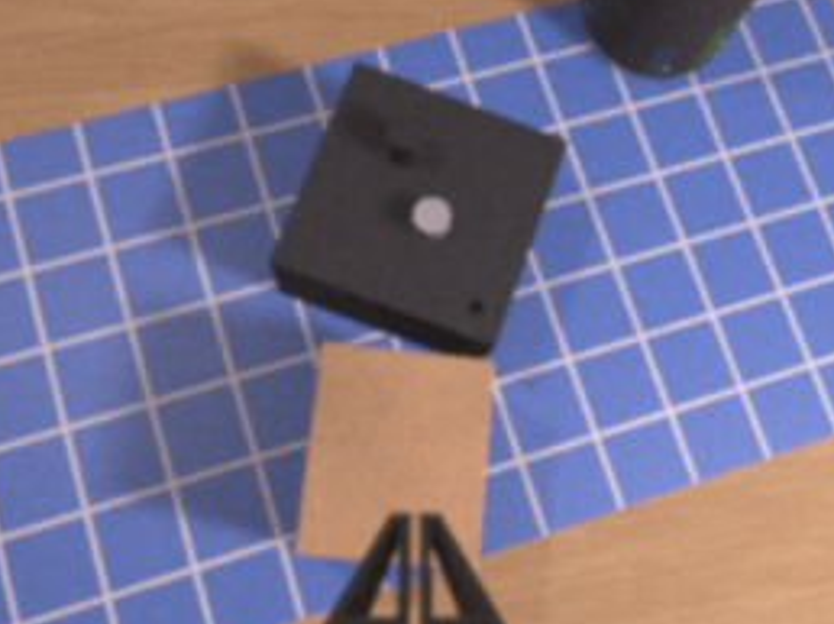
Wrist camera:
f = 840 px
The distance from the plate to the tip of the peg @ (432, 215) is 0.01 metres.
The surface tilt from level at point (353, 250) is 0 deg.
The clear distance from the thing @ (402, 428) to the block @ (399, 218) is 0.01 metres.
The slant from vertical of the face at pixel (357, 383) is 90 deg.
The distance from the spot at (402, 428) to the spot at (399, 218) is 0.08 metres.
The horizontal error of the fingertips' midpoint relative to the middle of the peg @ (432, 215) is 0.11 metres.
